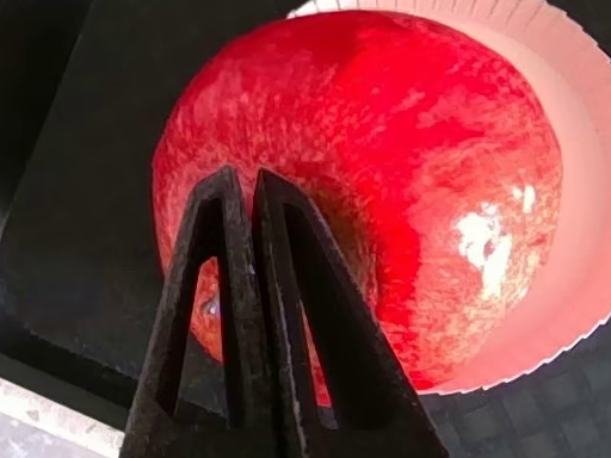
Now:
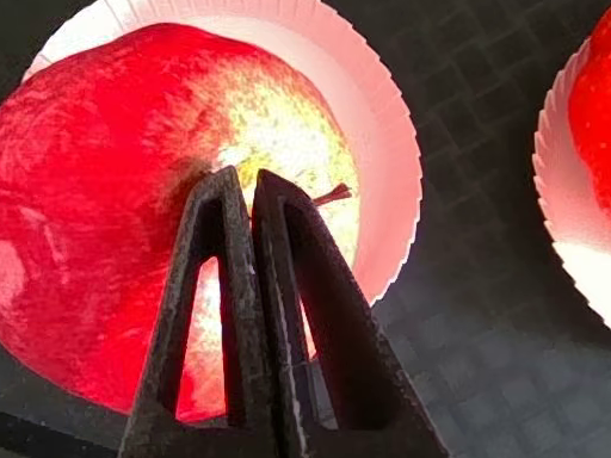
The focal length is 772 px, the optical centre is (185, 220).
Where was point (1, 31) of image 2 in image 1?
[208, 15]
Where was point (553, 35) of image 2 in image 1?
out of view
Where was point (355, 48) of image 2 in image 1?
[593, 64]
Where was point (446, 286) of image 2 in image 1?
out of view
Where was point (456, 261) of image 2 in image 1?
out of view
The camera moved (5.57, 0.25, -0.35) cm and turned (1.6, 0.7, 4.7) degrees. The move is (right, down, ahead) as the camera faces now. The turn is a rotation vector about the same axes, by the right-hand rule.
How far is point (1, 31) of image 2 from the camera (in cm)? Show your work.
Match in image 1: (208, 15)
Lens distortion: small
With the camera's turn undone = (208, 15) rotated by (-1.6, -0.7, -4.7) degrees = (183, 37)
Shift in x = 183 - 1 = 182 px
Pixels from centre = 183 - 185 = -2 px
Depth = (focal length * move right - pixels from centre * move ahead) / shift = (772 * 5.57 - (-2) * (-0.35)) / 182 = (4300.04 - 0.7) / 182 = 4299.34 / 182 = 23.6 cm
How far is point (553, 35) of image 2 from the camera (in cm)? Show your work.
Match in image 1: out of view, so can't triangulate
Depth by eye ~ 21.7 cm
